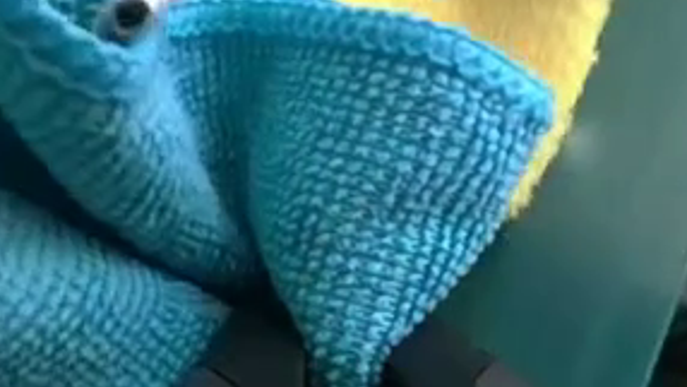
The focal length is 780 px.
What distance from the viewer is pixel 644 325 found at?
0.584 ft

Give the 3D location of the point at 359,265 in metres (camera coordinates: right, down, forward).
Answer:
(0.001, 0.008, 0.087)

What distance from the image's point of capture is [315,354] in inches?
3.20

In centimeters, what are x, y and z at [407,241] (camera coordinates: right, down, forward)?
(0.7, 0.5, 8.8)

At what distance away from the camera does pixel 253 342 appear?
0.080 meters

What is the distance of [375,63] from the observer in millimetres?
87

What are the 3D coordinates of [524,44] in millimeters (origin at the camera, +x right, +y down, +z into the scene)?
(34, -28, 153)

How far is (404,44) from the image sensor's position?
0.282 feet

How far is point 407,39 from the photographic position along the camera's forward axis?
0.086 metres

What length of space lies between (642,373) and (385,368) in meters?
0.114

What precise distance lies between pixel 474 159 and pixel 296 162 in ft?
0.065

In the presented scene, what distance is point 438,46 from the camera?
0.086 metres

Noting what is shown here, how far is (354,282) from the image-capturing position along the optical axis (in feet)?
0.286

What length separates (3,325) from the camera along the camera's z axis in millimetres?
82
